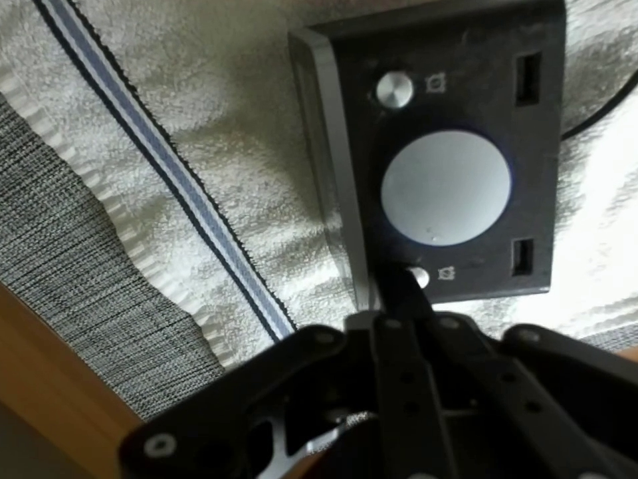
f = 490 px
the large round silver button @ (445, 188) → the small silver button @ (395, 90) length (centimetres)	3.3
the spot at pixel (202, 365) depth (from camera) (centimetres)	29.2
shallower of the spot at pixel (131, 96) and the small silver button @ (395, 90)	small silver button @ (395, 90)
